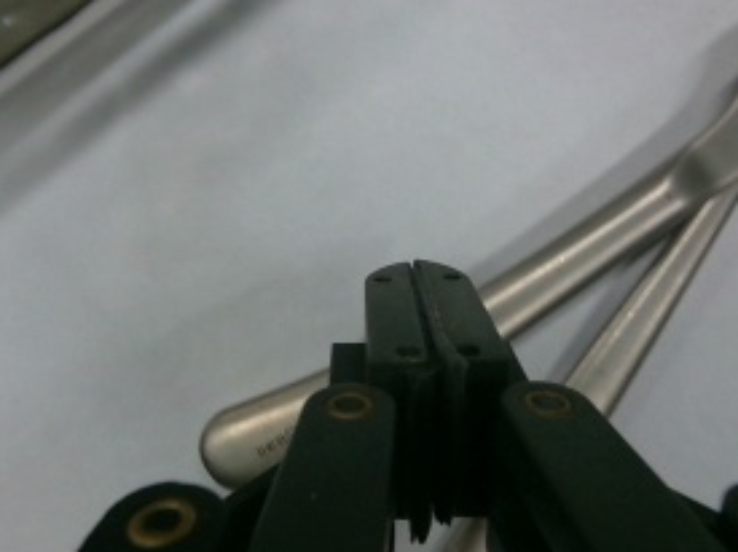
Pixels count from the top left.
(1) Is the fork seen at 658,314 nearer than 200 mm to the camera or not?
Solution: Yes.
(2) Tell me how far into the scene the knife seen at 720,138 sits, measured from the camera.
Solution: 116 mm.
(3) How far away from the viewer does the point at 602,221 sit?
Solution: 117 mm.
